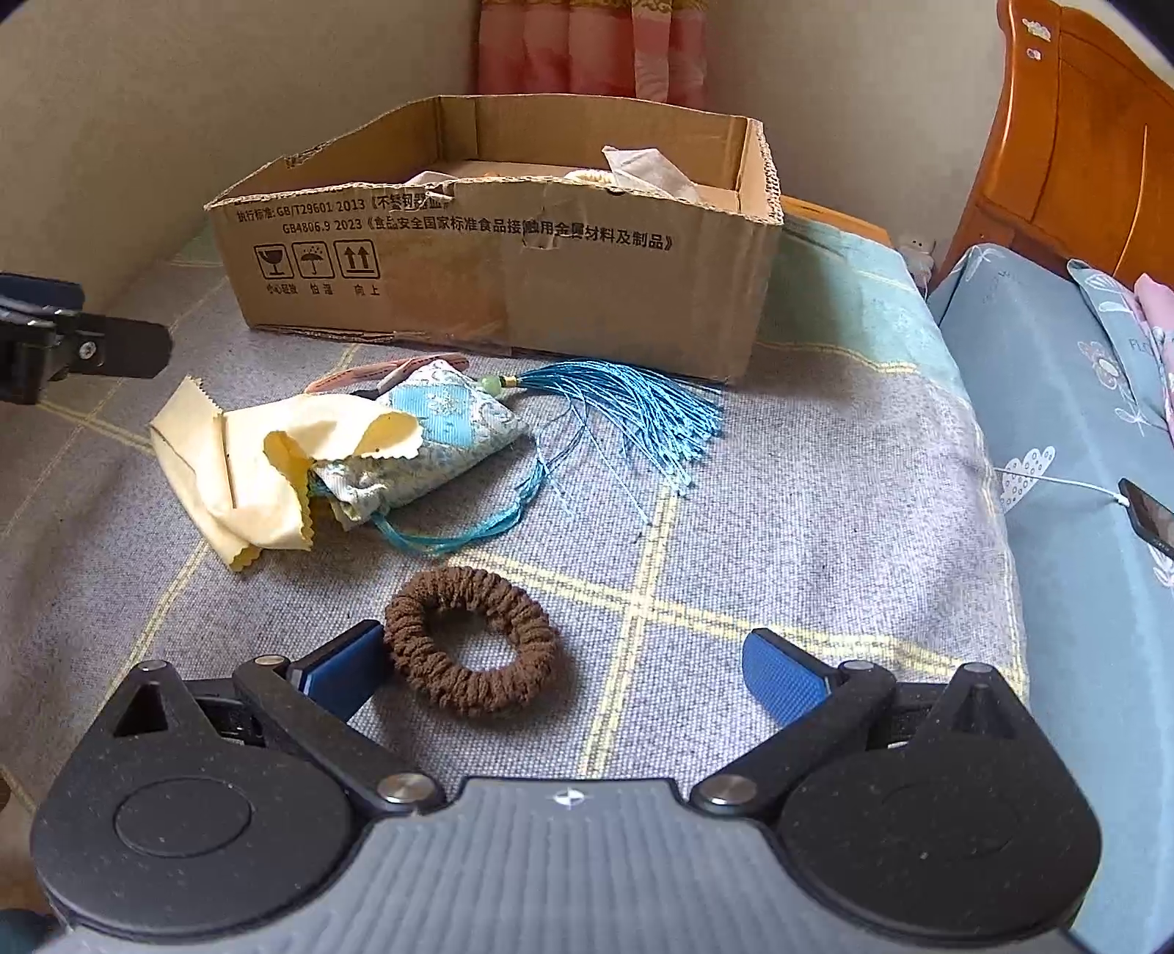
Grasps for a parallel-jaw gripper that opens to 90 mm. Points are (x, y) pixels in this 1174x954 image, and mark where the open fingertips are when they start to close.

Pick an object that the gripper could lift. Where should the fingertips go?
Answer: [[366, 682], [579, 608]]

